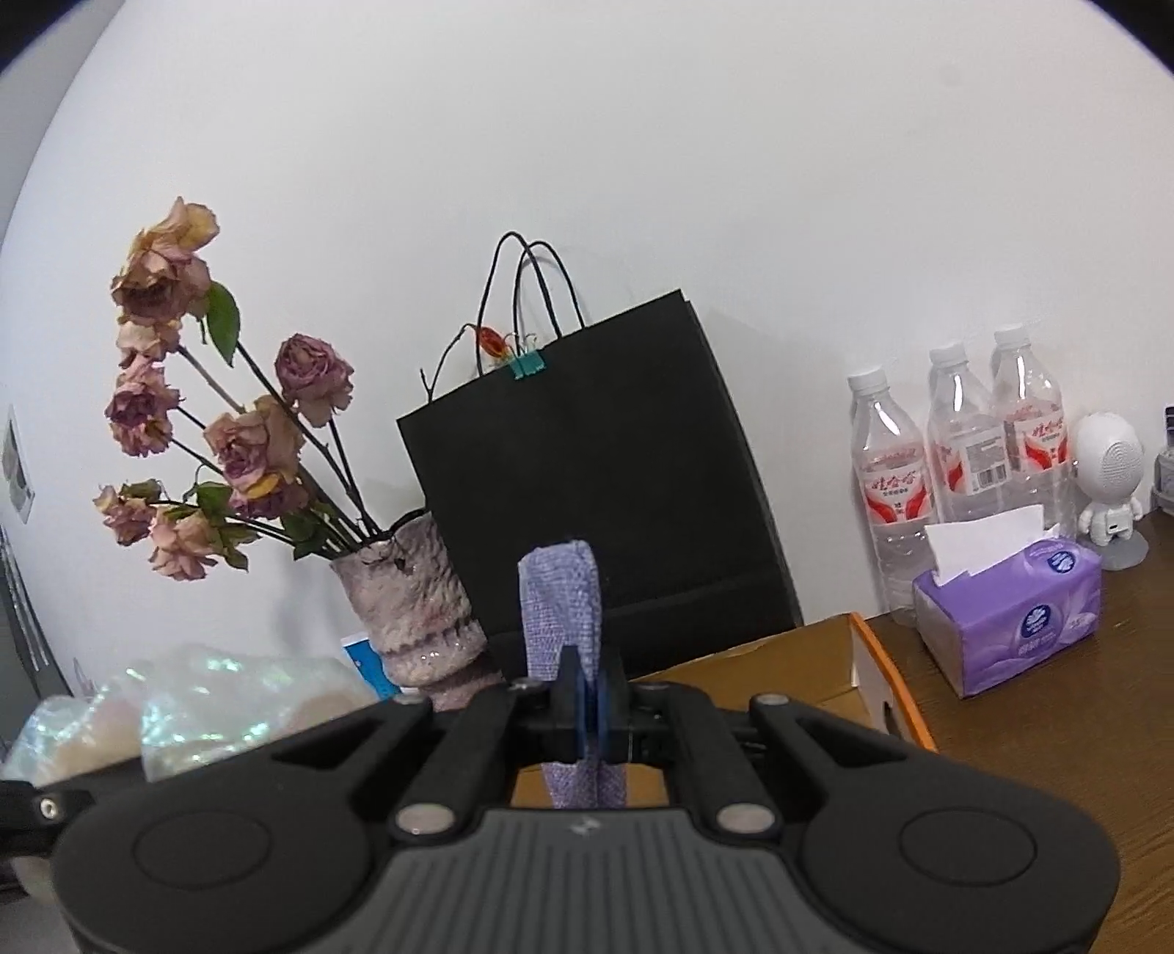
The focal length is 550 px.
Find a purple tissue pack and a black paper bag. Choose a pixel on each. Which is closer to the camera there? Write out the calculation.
Purple tissue pack: at (1013, 610), depth ≈ 27.8 cm
Black paper bag: at (602, 485), depth ≈ 38.3 cm
Compare the depths: 27.8 < 38.3
Closer to the camera: purple tissue pack
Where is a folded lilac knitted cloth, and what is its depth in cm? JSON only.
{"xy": [562, 610], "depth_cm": 13.5}
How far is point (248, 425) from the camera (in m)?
0.35
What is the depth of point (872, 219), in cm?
35.7
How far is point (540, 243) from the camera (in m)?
0.44
